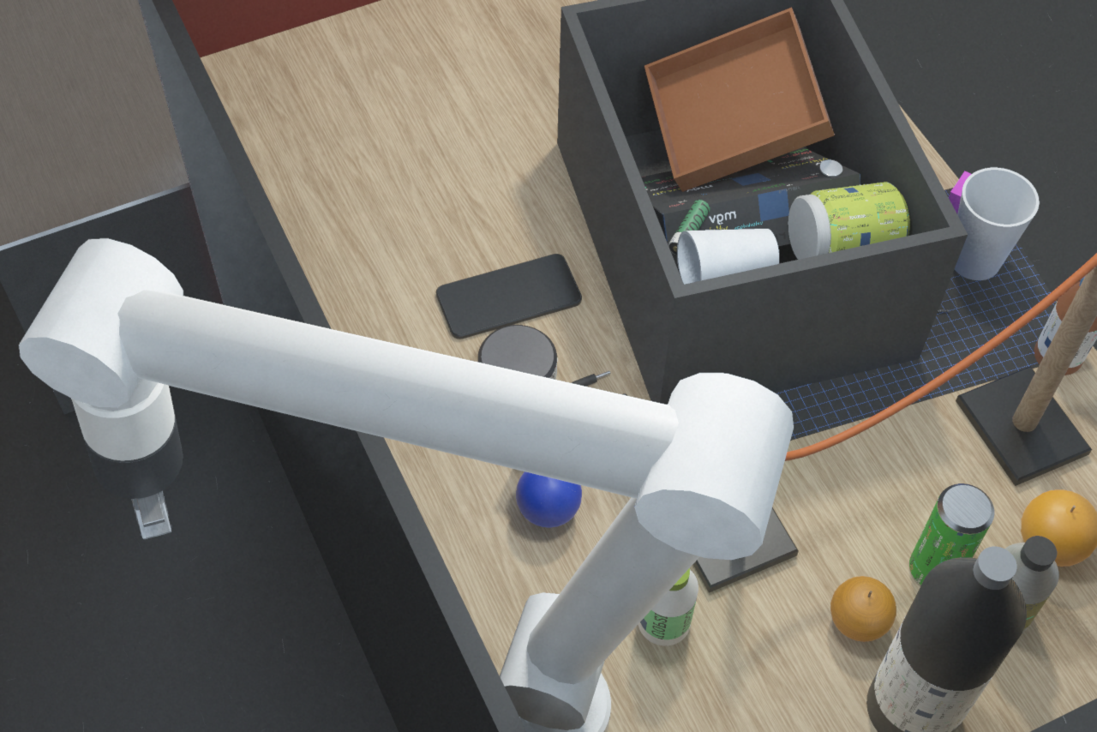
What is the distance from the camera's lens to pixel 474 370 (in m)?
1.01

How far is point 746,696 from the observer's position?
1.47 m

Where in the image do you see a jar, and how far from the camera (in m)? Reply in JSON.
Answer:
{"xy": [847, 219], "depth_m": 1.547}

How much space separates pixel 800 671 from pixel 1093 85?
72.36 inches

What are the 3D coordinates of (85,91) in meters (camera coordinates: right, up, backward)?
(-0.691, 0.410, -2.289)

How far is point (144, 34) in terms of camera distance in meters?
2.35

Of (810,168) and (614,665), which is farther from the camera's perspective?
(810,168)

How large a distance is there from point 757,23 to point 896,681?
72.3cm

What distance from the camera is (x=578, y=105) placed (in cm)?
167.6

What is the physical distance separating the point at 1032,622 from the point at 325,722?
3.582 ft

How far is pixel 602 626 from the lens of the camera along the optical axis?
3.840 ft

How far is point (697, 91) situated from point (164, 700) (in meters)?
1.19

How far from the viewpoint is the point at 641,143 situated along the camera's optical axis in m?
1.84

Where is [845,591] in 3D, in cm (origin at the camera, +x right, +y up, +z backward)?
(28.5, -21.6, -147.2)

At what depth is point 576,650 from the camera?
1226mm

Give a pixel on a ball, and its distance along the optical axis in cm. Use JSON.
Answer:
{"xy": [547, 500], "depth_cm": 151.0}

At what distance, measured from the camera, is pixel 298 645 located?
2273 millimetres

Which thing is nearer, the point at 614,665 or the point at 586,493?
the point at 614,665
